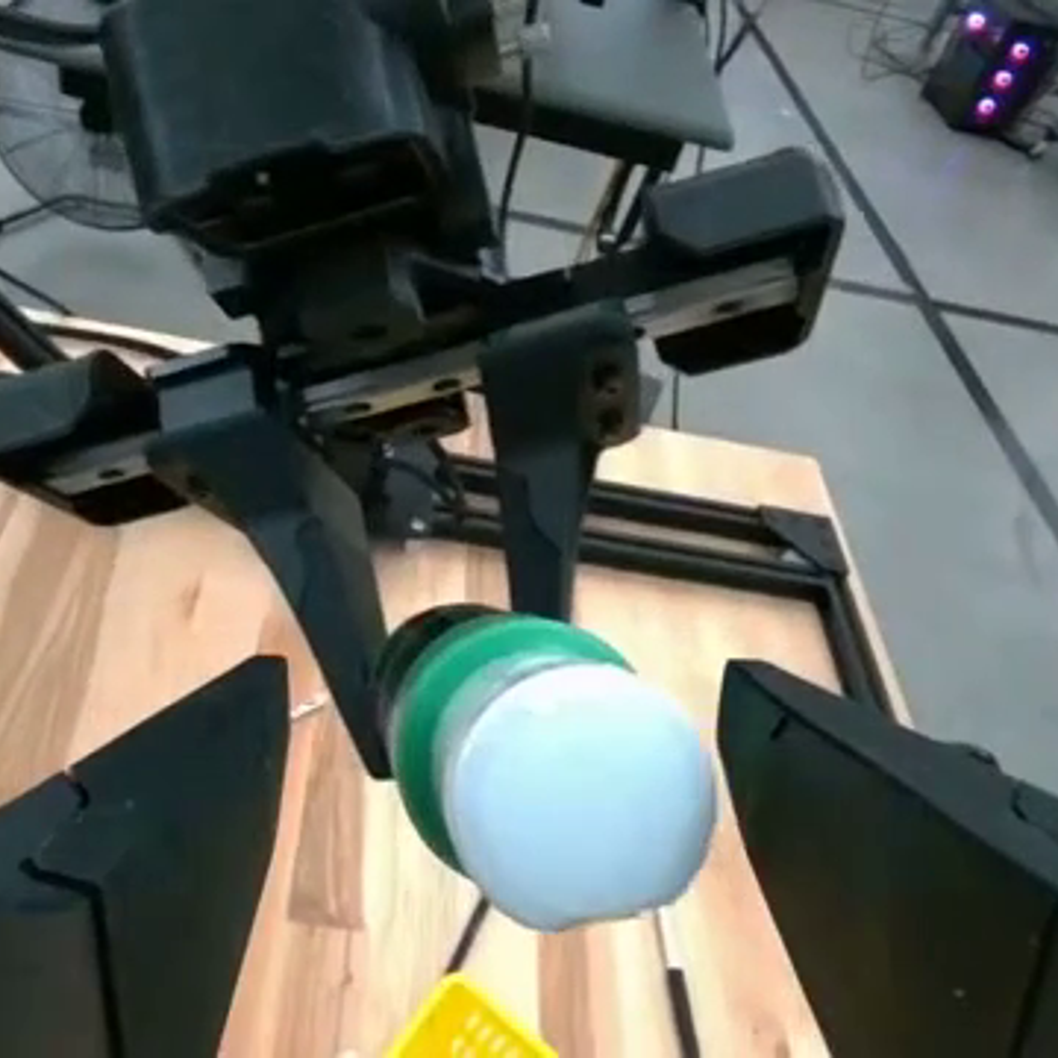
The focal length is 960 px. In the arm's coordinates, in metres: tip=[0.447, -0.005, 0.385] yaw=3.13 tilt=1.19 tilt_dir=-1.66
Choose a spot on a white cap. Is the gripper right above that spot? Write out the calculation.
White cap: at (580, 777)
Spot straight below the gripper: (509, 694)
Gap right in the picture ≈ 0.005 m
Gap up in the picture ≈ -0.014 m
Picture right, in the arm's axes = (cos(yaw), sin(yaw)) = (cos(3.13), sin(3.13)) = (-1.000, 0.012)
Picture up, in the arm's axes = (-sin(yaw), cos(yaw)) = (-0.012, -1.000)
Move = gap right * picture right + gap up * picture up = 0.005 * (-1.000, 0.012) + (-0.014) * (-0.012, -1.000) = (-0.005, 0.014) m
New position = tip + move = (0.447, -0.005) + (-0.005, 0.014) = (0.442, 0.009) m
Length of the move = sqrt((-0.005)^2 + 0.014^2) = 0.015 m
Lined up (within 0.02 m)? 0.015 < 0.02, so yes
